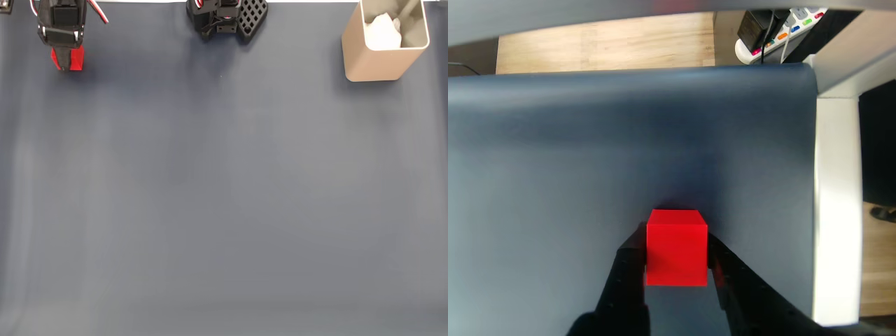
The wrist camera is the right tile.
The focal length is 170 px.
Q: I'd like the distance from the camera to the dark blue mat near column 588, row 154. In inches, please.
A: Approximately 5.3 in.
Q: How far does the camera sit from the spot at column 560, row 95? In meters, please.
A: The spot at column 560, row 95 sits about 0.130 m away.
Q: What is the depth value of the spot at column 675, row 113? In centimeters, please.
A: It's about 13.2 cm away.
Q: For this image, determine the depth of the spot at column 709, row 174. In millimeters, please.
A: Maybe 136 mm.
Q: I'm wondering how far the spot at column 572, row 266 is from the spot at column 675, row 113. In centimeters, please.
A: The distance is about 14.9 cm.
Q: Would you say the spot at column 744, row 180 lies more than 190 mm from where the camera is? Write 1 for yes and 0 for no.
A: 0
